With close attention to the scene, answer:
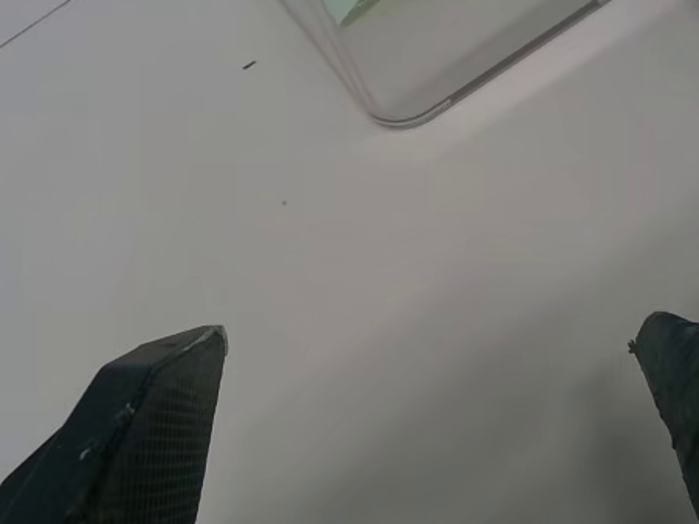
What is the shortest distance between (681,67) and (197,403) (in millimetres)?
152

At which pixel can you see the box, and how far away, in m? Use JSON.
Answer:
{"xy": [479, 24], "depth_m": 0.180}

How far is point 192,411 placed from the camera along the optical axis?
86mm

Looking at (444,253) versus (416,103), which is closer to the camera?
(444,253)

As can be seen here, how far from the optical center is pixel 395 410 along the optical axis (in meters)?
0.14

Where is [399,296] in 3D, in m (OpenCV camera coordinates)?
(0.013, 0.009, 0.155)

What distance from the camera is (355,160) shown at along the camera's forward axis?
18.3cm

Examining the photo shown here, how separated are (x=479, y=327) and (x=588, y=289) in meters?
0.03

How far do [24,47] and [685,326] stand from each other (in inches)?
11.21

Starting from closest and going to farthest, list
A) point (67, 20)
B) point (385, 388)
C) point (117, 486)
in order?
1. point (117, 486)
2. point (385, 388)
3. point (67, 20)

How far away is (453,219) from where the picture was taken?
16.3 centimetres

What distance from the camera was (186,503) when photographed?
0.273 ft

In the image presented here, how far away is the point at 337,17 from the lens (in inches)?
5.82

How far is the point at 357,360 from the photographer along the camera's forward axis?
0.15 m

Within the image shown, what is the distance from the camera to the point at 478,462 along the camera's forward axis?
12.3cm

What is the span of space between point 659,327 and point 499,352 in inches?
1.92

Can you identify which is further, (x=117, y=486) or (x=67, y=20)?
(x=67, y=20)

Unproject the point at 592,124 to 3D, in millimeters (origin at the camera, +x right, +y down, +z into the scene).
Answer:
(66, -37, 162)
